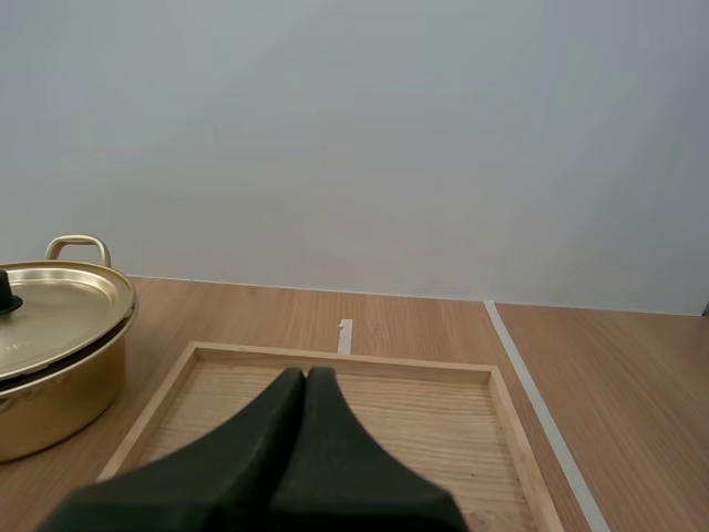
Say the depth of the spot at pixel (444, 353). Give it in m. About 0.410m.
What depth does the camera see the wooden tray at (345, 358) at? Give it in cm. Roughly 35.4cm.
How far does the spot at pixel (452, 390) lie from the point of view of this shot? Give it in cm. About 34.9cm.
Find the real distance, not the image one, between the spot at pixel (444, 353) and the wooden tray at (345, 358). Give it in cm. Close to 10.9cm.
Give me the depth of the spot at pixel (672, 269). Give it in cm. Maybe 48.3cm.
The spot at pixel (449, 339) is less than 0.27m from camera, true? nope
